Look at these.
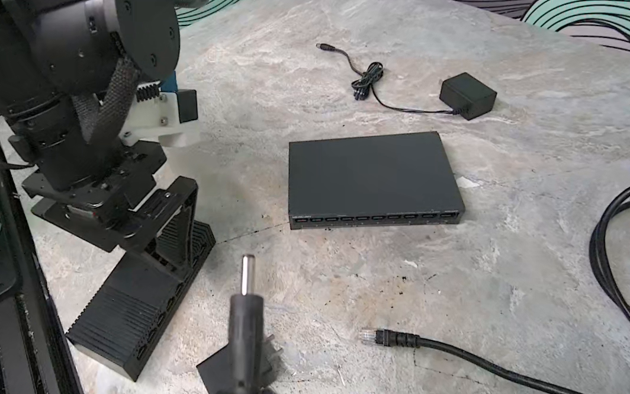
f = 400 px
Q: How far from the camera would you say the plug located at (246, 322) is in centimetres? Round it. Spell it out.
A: Nine centimetres
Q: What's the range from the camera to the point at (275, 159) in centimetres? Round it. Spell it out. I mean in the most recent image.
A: Forty-seven centimetres
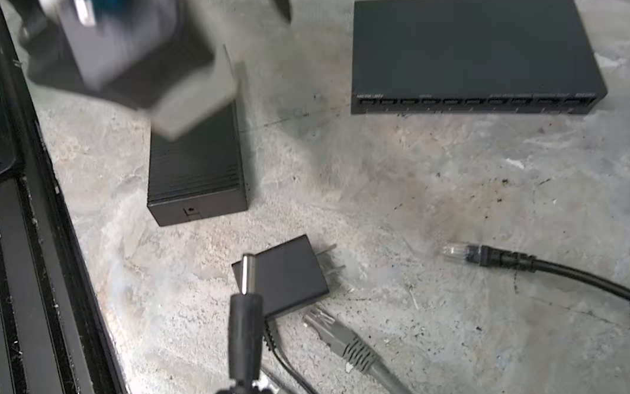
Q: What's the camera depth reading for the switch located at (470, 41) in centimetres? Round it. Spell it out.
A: Thirty-two centimetres
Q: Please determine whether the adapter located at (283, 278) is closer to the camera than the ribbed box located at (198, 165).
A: Yes
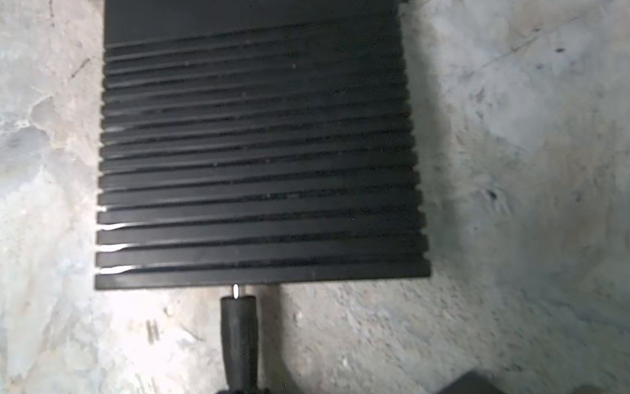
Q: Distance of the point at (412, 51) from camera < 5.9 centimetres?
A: No
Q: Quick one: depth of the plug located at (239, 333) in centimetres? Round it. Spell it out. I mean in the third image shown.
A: Nine centimetres
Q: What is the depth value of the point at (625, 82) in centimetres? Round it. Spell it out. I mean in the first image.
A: Fifty-four centimetres
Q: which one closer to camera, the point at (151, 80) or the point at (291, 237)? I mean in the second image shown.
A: The point at (151, 80)
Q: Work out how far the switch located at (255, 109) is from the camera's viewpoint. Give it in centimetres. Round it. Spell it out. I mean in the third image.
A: Ten centimetres
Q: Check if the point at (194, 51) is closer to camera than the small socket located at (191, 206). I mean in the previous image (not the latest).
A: Yes
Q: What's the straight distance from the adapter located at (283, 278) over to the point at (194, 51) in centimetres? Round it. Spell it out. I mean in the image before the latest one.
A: Sixteen centimetres
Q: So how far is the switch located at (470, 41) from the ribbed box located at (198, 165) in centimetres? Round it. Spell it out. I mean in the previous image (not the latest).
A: Twenty-two centimetres
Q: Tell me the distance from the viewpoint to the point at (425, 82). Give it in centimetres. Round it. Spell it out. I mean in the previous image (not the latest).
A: Thirty centimetres
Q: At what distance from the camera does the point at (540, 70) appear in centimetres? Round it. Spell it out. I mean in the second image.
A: Thirty centimetres
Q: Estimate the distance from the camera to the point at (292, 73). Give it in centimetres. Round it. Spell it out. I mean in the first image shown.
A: Fifty-nine centimetres
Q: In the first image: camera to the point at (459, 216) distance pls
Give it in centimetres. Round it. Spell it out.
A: Thirty-nine centimetres
